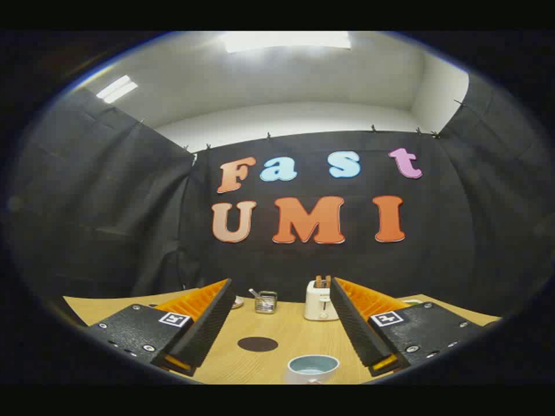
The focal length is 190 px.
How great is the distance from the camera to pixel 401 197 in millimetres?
882

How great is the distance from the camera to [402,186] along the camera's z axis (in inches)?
35.23

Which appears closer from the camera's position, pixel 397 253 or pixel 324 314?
pixel 324 314

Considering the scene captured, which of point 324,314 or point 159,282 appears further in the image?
point 159,282

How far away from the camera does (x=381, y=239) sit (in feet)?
2.824

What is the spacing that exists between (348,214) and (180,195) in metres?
1.203

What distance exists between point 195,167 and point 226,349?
4.786 ft

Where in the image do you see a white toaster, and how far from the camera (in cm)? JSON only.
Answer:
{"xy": [320, 301], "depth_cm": 54.2}

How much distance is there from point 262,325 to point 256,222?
0.705 meters

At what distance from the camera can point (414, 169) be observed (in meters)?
0.892

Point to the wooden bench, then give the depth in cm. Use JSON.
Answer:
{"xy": [278, 331], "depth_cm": 50.0}

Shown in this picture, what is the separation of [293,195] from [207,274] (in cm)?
84.9

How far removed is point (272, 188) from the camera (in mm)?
1172

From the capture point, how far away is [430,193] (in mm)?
814

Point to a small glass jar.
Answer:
(266, 303)

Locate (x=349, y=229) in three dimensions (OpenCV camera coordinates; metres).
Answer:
(0.379, 0.125, 0.941)

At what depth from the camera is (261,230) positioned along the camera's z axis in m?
1.120

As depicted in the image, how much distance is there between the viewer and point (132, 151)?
97.3 cm

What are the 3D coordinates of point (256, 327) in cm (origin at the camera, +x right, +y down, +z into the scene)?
(-7.2, 47.7, 53.1)

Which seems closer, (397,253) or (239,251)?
(397,253)
